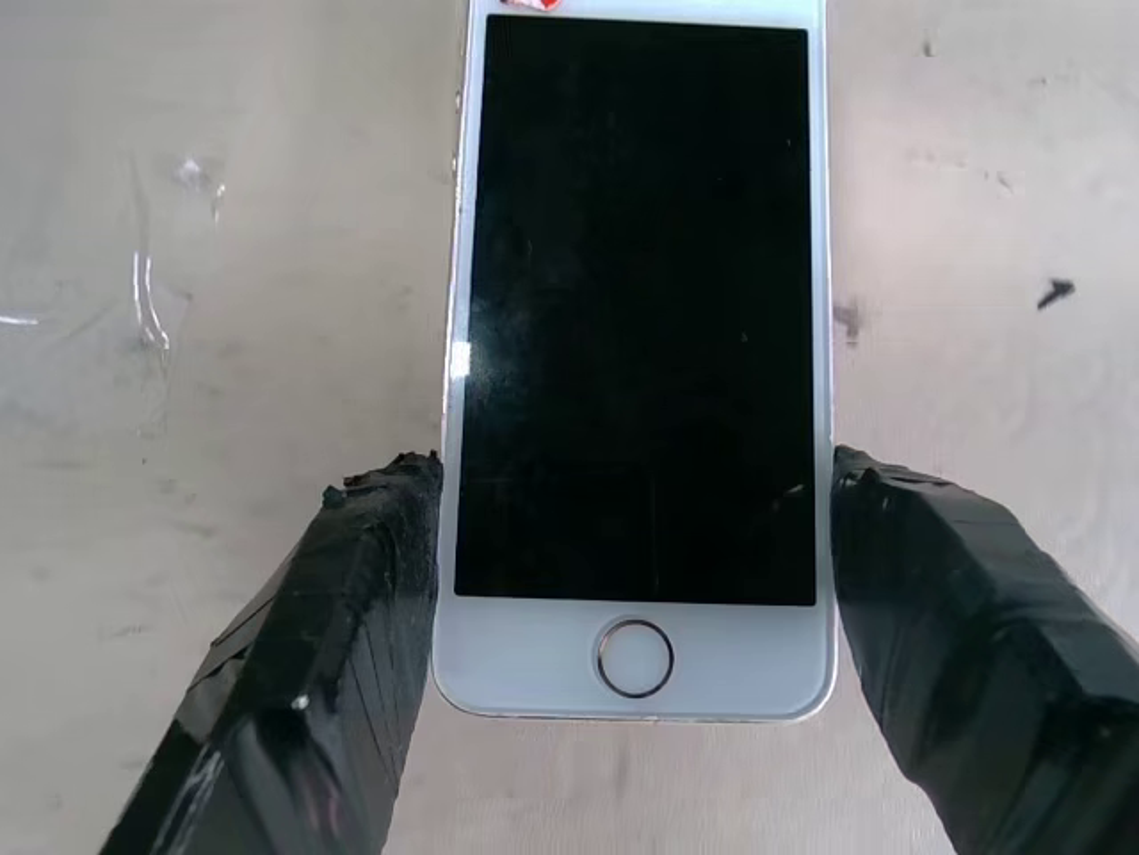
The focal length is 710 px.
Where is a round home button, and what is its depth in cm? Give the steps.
Location: (638, 656)
Endpoints: (606, 630), (663, 687)
Size in pixels = sqrt((663 - 606)**2 + (687 - 630)**2) = 81 px
Actual size ~ 1.1 cm
Depth = focal length * actual size / size in pixels = 710 * 1.1 / 81 = 9.6 cm
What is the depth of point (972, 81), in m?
0.124
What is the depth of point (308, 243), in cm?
11.7
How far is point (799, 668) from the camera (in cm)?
9.3
